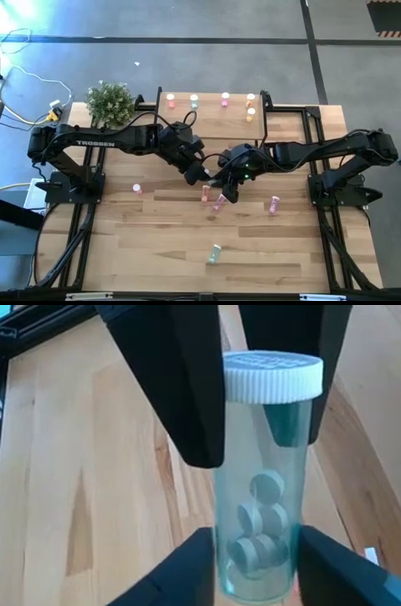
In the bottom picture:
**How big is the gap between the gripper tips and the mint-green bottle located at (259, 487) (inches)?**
0.9

